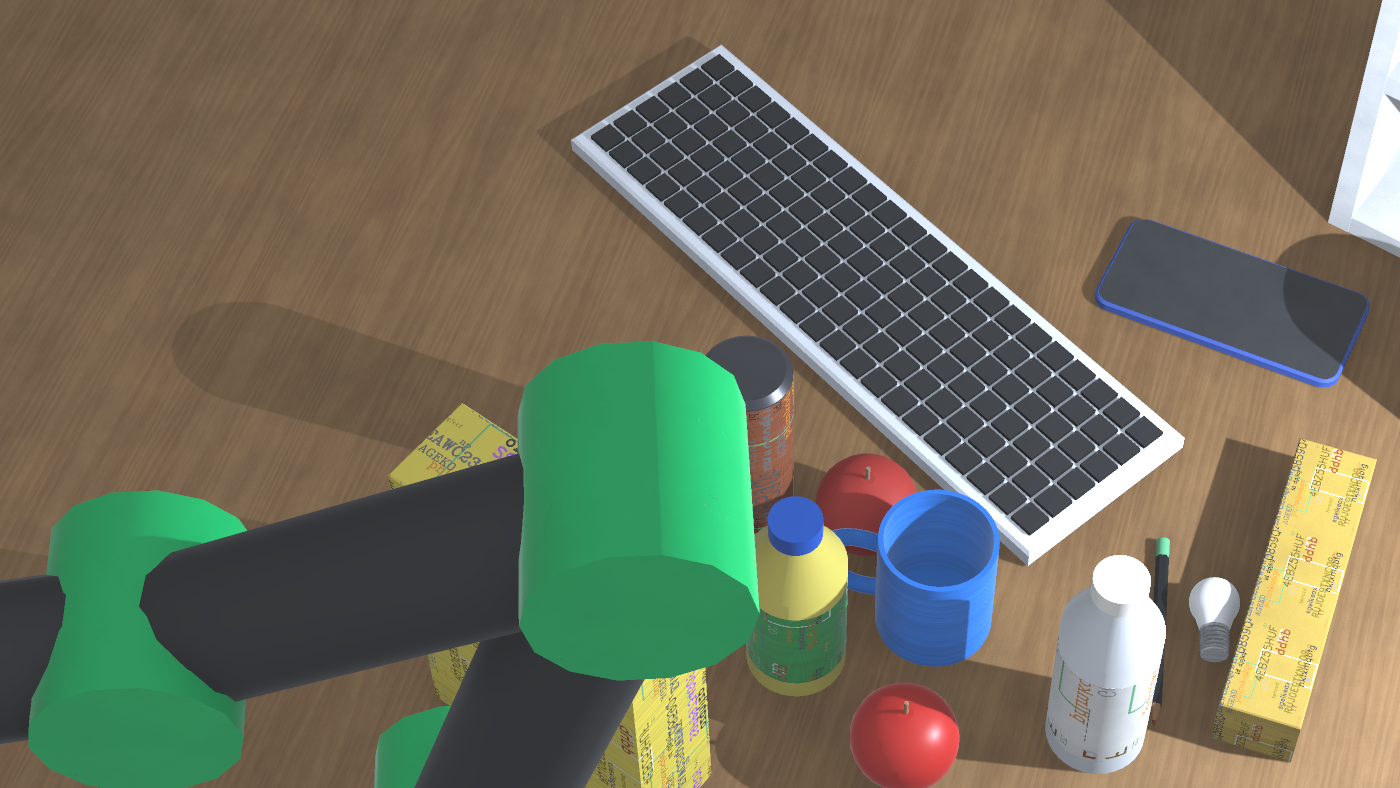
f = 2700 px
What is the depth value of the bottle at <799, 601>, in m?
About 1.47 metres
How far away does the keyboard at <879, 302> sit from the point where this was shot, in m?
About 1.69 metres
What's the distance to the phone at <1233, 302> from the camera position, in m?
About 1.69 metres
